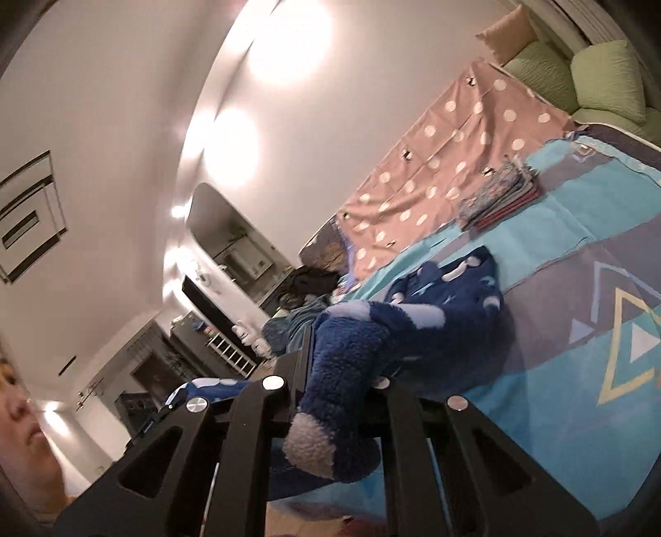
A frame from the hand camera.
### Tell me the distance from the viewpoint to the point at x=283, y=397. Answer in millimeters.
74 mm

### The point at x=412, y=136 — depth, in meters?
1.28 m

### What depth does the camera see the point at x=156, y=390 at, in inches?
168 in

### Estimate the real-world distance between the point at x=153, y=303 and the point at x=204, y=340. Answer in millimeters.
1295 mm

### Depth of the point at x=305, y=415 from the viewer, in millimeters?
67 mm

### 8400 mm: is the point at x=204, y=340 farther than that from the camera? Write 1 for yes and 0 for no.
0

